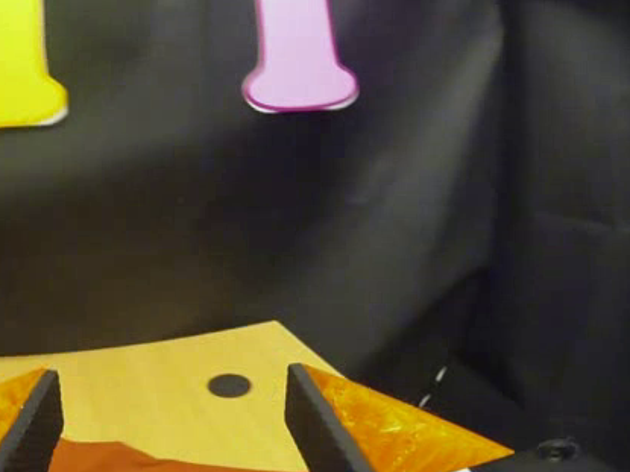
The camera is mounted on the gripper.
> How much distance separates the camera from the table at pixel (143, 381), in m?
0.534 m.
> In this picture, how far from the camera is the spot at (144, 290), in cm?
61.1 cm.
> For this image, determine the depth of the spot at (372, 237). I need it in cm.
78.5 cm.
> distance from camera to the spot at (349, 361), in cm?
81.3 cm.
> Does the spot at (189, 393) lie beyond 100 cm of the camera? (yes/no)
No.
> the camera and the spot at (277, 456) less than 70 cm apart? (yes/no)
Yes.
